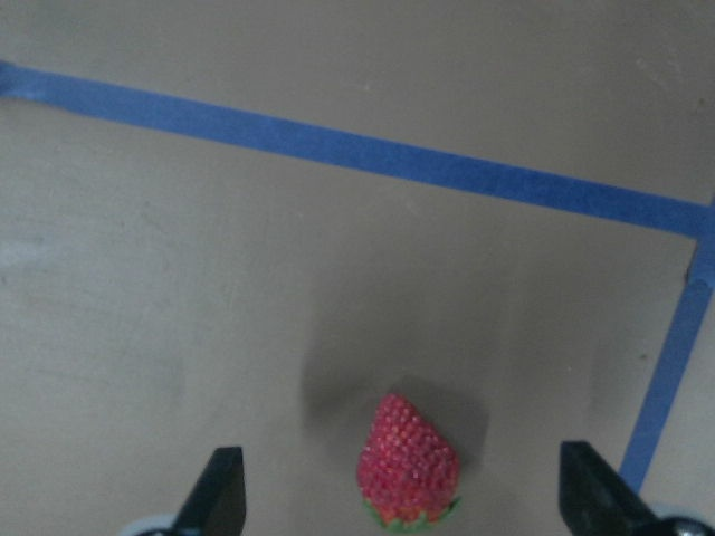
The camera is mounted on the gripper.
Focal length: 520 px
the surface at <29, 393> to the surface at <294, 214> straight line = 0.10 meters
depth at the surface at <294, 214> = 0.16 meters
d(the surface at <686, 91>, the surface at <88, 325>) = 0.19 meters
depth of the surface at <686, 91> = 0.15 meters
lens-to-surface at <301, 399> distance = 0.17 meters
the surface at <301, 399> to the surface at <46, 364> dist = 0.08 meters
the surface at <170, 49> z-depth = 0.14 meters
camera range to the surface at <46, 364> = 0.16 meters
